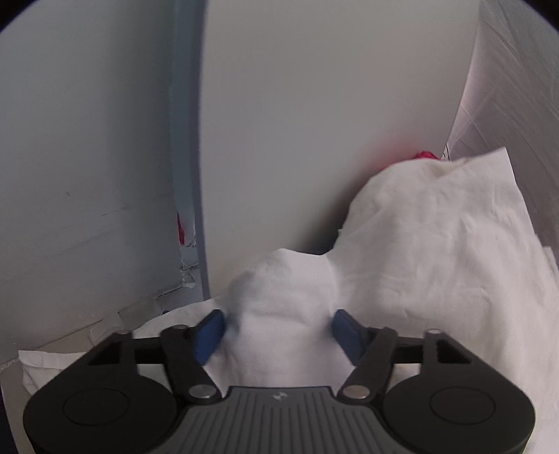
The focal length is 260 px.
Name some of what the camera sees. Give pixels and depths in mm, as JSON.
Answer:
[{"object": "pale wall", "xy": [314, 122], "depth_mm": 150}]

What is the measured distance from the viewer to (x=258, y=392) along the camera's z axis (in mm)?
62

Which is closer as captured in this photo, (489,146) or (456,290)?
(456,290)

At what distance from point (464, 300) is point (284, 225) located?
13.4 cm

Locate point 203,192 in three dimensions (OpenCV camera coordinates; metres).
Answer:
(-0.039, -0.037, 0.139)

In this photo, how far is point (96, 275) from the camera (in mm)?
188

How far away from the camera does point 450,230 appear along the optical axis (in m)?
0.143

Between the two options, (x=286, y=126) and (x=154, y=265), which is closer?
(x=286, y=126)

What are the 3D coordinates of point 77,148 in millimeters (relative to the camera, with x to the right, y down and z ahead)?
(-119, -66, 117)

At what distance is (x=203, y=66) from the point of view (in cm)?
9.2

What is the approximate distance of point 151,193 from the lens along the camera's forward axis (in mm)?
173

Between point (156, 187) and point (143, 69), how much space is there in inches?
3.35

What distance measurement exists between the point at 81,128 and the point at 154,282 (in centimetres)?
16.0

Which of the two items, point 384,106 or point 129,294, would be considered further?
point 129,294

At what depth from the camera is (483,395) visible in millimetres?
48

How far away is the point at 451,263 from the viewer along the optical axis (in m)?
0.134

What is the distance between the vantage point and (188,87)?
0.353ft

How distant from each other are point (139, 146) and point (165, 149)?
0.060 feet
